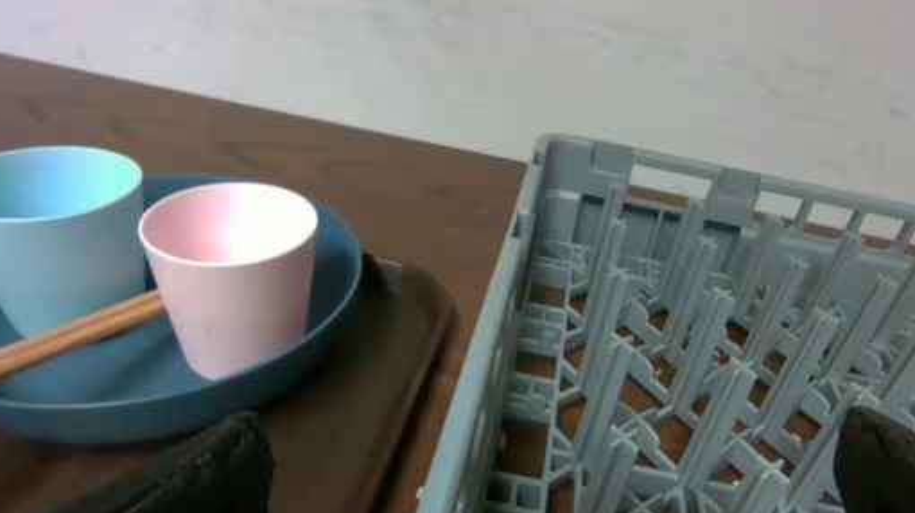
Is a left pan the correct fix for the pink cup @ x=228, y=232 being off-centre?
[A] no [B] yes

B

Would the pink cup @ x=228, y=232 survive a crop that discards everything to the right of the gripper?
[A] no [B] yes

B

